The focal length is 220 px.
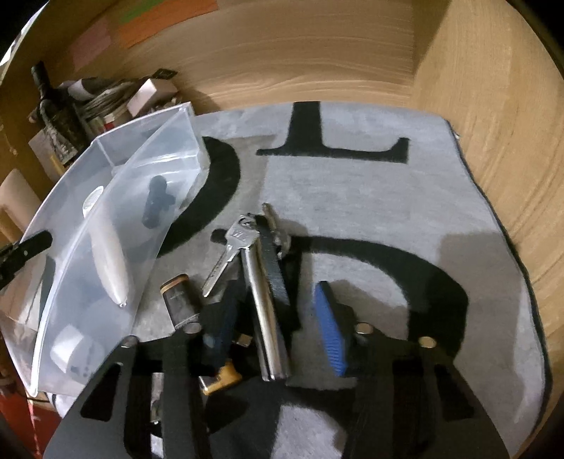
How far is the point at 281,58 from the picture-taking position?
275mm

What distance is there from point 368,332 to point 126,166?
0.165 meters

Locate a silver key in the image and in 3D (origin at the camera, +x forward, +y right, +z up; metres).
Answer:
[229,258], at (0.140, -0.030, -0.016)

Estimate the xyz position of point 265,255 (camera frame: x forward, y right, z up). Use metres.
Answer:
(0.127, -0.006, -0.012)

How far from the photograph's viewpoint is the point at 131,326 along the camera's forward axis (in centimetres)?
12.3

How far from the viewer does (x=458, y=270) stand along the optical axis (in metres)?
0.112

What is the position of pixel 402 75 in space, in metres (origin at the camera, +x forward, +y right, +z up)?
(0.250, 0.217, 0.272)

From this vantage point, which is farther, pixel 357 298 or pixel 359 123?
pixel 359 123

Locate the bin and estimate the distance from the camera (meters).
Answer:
[116, 226], 0.113 meters

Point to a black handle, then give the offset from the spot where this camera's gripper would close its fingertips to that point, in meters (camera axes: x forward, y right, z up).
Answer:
(275, 272), offset (-0.007, -0.002, 0.015)

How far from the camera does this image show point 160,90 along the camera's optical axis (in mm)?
275

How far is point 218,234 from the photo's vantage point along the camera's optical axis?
165 millimetres

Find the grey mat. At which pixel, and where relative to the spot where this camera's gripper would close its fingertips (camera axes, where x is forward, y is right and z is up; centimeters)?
(353, 191), offset (4.5, 6.4, 7.3)

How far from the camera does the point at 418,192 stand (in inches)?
6.39

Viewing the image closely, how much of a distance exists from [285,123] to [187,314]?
0.815 ft

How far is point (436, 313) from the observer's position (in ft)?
0.329

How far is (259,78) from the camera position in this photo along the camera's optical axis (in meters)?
0.309

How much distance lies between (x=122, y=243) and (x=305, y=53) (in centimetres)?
36.5

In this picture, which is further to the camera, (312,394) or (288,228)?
(288,228)

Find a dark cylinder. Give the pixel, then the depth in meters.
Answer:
(180, 300), 0.123 meters

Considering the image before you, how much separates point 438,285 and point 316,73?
354 mm

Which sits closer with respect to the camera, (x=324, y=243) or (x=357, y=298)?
(x=357, y=298)
